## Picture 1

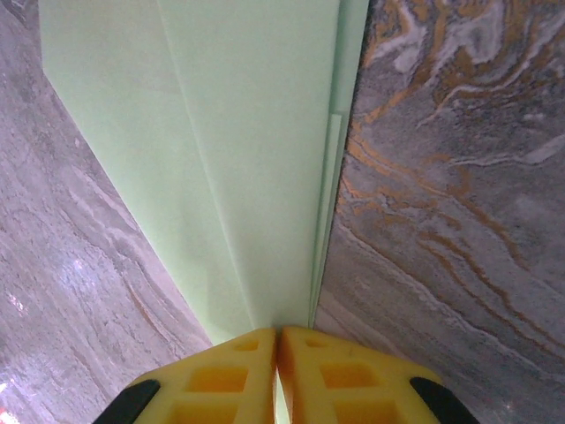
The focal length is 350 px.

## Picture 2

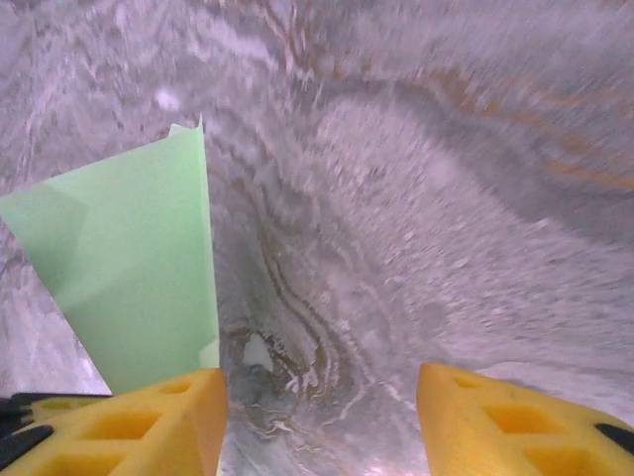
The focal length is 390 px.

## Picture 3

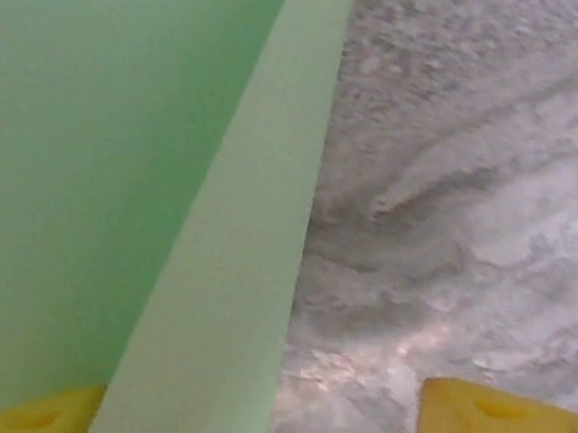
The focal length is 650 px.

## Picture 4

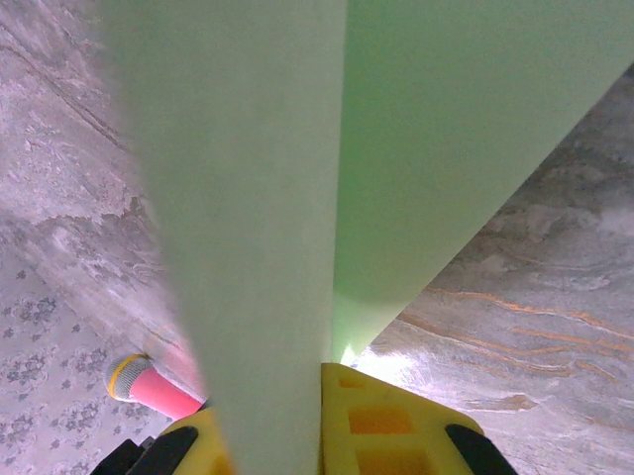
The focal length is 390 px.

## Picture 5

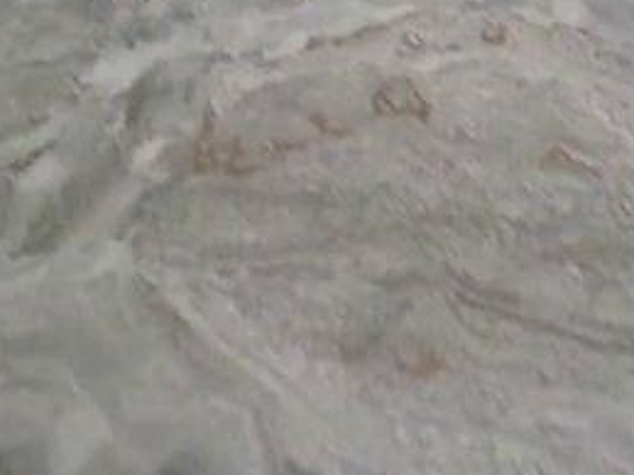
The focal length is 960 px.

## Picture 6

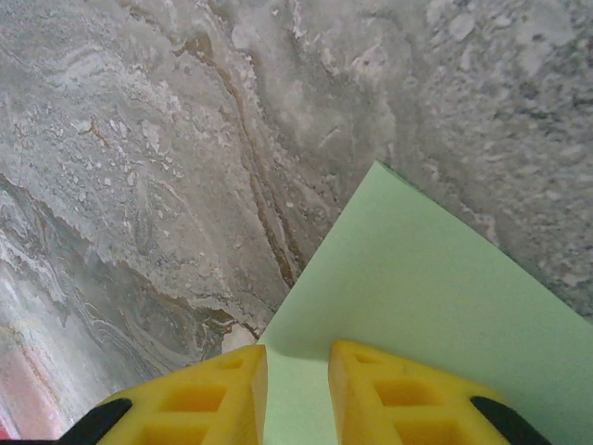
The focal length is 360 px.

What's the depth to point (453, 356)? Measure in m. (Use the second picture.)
Approximately 0.141 m
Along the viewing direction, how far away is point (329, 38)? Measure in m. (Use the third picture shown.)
Approximately 0.096 m
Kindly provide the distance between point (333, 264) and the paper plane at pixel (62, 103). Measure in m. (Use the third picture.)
Approximately 0.051 m
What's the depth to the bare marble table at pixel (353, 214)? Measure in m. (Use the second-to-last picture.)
Approximately 0.210 m
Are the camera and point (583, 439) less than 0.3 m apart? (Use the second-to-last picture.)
Yes
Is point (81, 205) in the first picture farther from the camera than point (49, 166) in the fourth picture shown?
No
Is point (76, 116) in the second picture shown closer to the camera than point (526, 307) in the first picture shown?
No
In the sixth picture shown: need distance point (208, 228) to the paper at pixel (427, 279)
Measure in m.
Approximately 0.066 m
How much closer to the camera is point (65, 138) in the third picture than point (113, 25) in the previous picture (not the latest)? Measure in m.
0.164 m
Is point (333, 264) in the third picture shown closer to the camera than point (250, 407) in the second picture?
Yes
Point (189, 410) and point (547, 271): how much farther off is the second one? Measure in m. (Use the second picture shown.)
Approximately 0.053 m
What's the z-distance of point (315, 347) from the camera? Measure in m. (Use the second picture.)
Approximately 0.179 m
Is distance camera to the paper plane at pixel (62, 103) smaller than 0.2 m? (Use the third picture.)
Yes
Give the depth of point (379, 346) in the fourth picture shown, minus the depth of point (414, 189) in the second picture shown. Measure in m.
-0.021 m
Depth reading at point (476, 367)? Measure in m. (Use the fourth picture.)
Approximately 0.109 m
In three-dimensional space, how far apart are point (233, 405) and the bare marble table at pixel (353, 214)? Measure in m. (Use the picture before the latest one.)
Approximately 0.052 m
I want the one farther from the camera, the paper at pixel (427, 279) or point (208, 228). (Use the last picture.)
Point (208, 228)
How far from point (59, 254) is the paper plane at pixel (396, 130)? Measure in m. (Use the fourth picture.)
Approximately 0.390 m
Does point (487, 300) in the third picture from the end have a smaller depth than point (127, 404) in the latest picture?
No
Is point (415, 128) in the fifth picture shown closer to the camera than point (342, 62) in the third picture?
No
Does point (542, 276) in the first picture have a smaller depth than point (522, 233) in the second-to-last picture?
Yes
